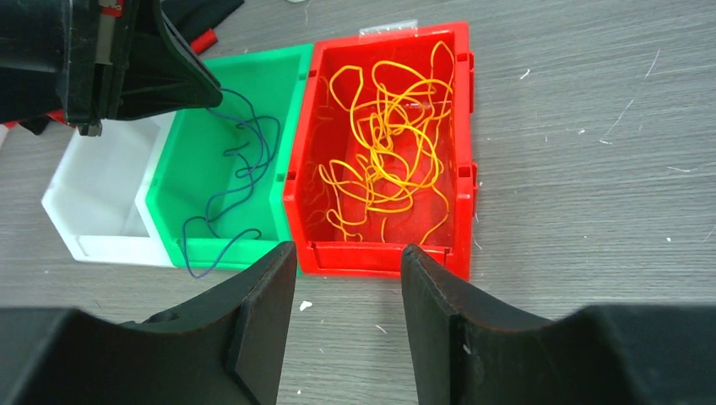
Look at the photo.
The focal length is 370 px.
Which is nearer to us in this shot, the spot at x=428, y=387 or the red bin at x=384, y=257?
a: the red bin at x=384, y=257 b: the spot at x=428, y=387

b

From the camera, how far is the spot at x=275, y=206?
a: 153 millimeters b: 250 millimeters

b

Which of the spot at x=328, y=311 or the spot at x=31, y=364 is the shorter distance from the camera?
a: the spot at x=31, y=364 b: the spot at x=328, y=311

a

